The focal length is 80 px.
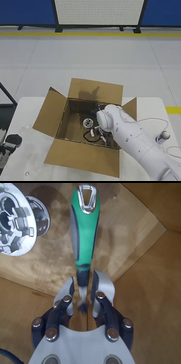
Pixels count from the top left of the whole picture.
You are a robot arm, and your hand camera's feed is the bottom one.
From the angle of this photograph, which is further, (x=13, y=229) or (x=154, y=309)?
(x=154, y=309)

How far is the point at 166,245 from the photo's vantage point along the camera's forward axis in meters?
0.11

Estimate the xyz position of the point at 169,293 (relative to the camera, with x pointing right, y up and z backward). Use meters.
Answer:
(0.085, -0.022, -0.089)

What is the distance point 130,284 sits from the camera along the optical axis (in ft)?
0.46

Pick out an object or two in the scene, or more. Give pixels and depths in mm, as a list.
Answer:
- cast metal hub (7, 220): 60 mm

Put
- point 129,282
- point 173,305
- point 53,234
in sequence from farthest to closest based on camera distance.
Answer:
point 129,282 → point 53,234 → point 173,305

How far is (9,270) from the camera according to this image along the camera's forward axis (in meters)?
0.14

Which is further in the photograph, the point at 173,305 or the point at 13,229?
the point at 173,305

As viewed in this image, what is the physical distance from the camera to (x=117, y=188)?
8.6 cm

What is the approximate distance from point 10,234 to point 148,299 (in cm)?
16.2

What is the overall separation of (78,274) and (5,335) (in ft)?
0.48

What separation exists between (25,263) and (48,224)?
84mm

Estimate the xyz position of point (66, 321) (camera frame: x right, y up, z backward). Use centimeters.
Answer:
(-2.2, -4.4, -7.3)

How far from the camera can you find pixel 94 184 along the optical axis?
0.08 meters

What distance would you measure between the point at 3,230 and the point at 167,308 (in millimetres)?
173

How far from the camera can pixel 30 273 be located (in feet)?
0.49

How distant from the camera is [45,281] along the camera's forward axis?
6.45 inches

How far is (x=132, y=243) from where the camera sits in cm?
12.6
